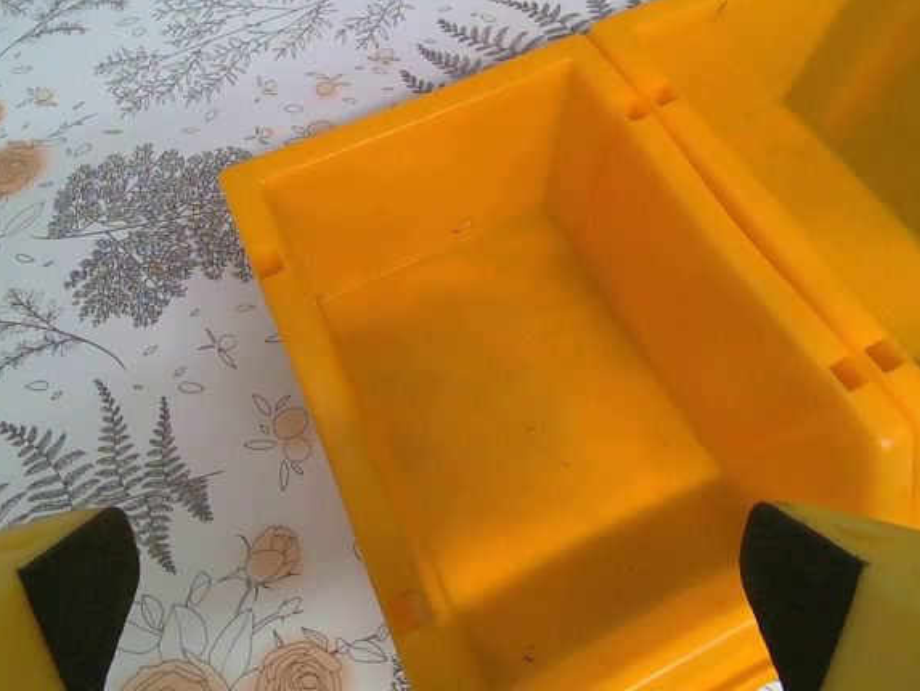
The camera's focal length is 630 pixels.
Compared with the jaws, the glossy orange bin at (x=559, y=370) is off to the right.
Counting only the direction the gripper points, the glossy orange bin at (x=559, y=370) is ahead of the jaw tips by 124mm.
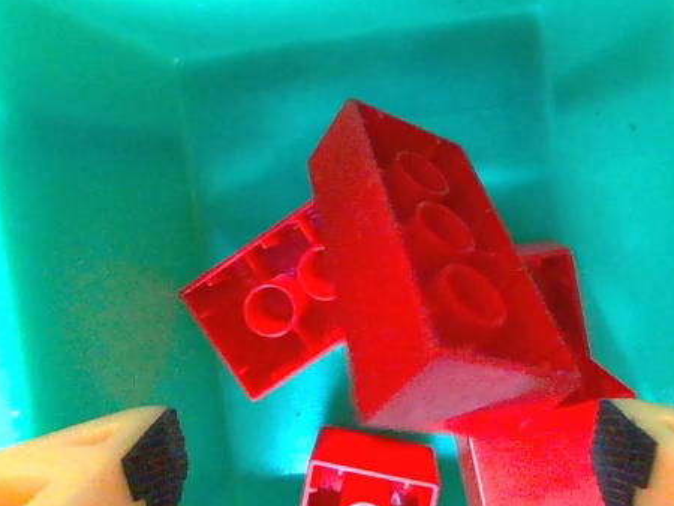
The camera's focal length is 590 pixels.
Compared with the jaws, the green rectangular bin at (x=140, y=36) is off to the left.
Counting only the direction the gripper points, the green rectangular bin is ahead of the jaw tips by 69mm.
